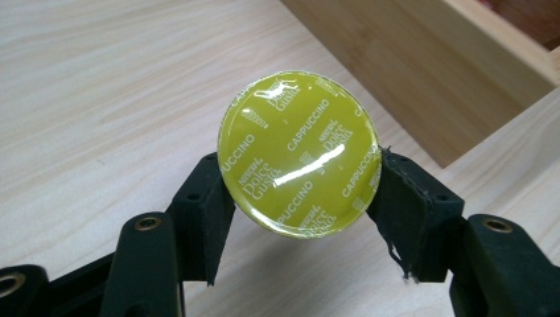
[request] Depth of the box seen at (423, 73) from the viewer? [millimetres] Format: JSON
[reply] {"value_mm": 151}
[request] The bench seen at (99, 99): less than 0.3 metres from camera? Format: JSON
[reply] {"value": true}
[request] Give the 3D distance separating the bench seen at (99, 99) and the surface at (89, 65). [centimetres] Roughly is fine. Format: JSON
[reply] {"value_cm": 3}
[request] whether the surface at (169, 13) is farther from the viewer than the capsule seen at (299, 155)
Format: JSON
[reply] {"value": true}
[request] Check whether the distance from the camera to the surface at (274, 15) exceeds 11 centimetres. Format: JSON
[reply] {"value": true}
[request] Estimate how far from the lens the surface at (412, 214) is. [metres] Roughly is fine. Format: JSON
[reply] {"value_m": 0.08}
